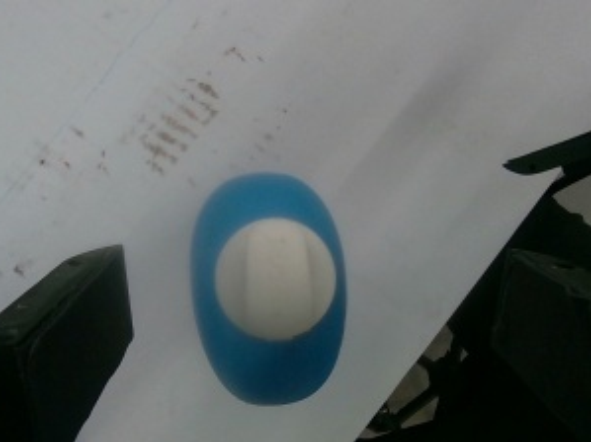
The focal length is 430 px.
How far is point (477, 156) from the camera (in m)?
0.31
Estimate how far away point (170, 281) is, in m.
0.30
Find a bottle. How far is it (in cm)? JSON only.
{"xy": [244, 356], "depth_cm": 12.8}
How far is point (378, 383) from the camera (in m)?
0.31
